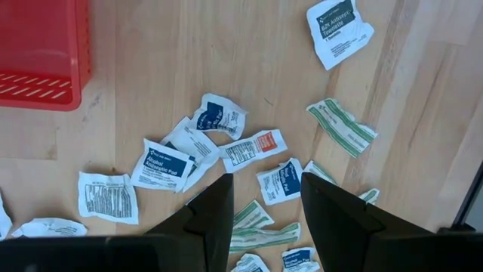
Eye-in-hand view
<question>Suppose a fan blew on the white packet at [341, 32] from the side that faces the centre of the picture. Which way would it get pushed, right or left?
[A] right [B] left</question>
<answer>[A]</answer>
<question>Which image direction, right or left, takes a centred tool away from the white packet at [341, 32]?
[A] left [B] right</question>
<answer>[A]</answer>
